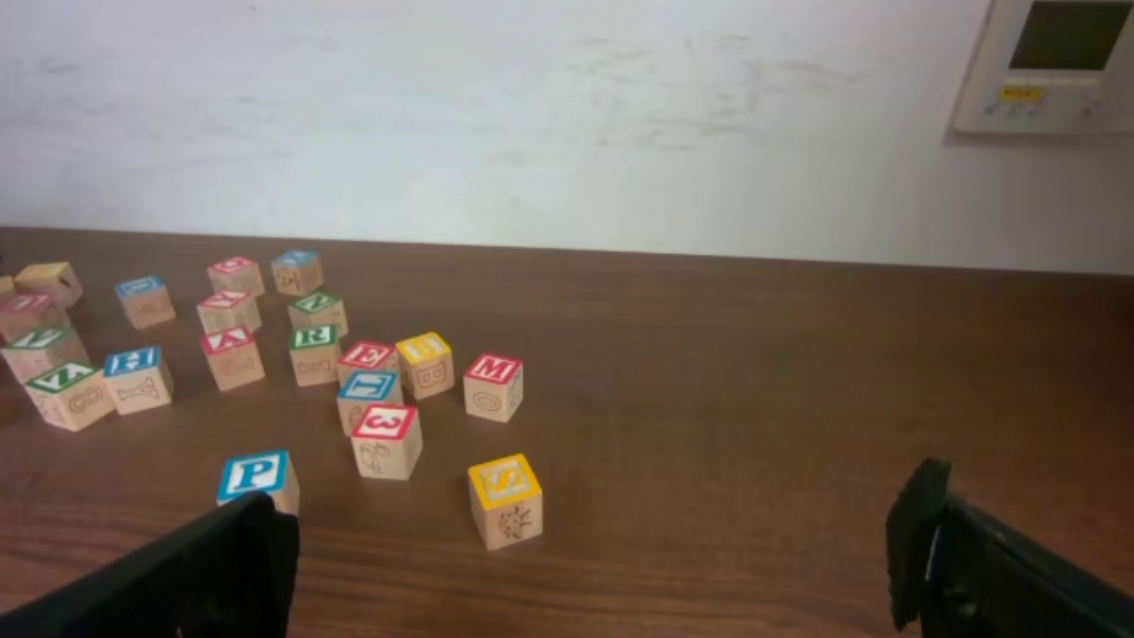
Find the true width of the yellow block at (502, 477). Use inches. Answer: 1.1 inches
